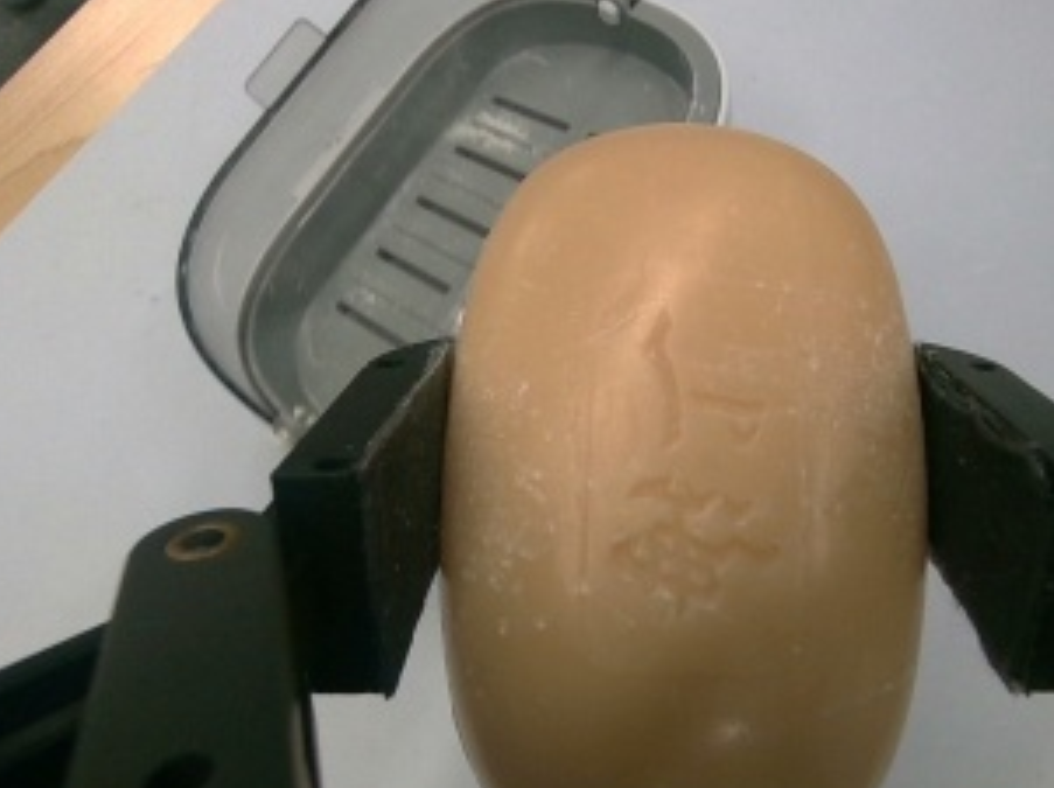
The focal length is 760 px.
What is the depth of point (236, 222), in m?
0.161
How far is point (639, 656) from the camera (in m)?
0.078
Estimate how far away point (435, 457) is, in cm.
9.2
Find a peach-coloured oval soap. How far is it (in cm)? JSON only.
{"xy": [684, 450], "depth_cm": 8.1}
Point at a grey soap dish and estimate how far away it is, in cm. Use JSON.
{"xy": [453, 85], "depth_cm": 19.1}
